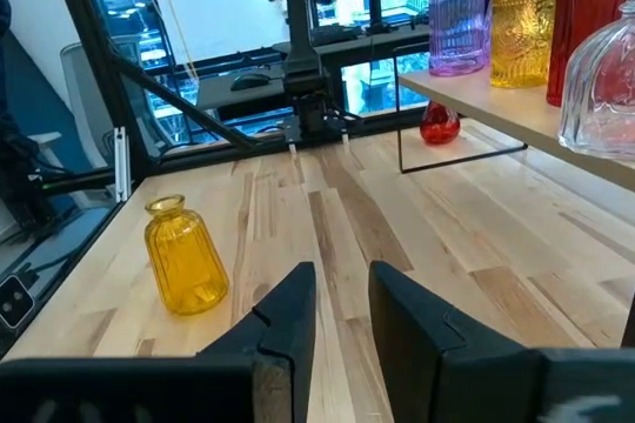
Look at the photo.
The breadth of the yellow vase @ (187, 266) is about 0.06 m.
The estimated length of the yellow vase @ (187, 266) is 0.11 m.
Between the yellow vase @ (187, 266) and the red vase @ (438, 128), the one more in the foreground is the yellow vase.
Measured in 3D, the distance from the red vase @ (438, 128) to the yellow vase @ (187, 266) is 0.50 m.
